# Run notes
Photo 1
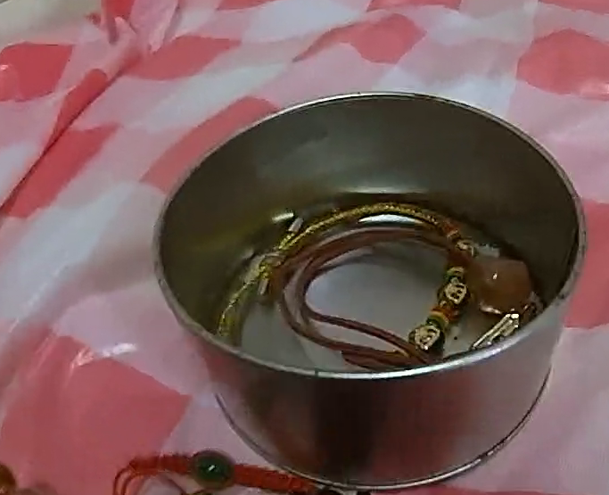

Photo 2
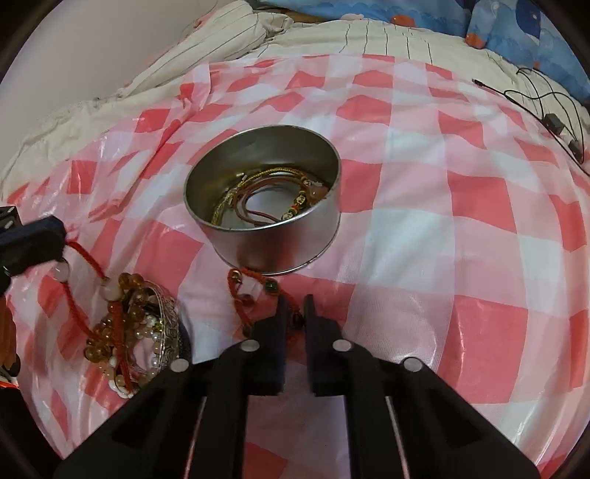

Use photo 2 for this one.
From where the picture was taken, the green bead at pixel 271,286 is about 0.135m away.
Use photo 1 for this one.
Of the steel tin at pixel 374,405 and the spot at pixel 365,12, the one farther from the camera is the spot at pixel 365,12.
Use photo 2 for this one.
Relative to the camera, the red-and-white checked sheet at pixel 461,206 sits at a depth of 0.125m.
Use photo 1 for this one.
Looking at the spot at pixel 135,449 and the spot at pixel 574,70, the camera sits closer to the spot at pixel 135,449.
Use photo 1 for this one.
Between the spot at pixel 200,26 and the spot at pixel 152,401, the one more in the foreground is the spot at pixel 152,401.
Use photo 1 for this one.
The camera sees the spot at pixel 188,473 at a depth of 0.128m.
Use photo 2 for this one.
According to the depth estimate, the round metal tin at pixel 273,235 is 0.109m from the camera.
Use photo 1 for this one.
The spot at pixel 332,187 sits 0.173m from the camera.
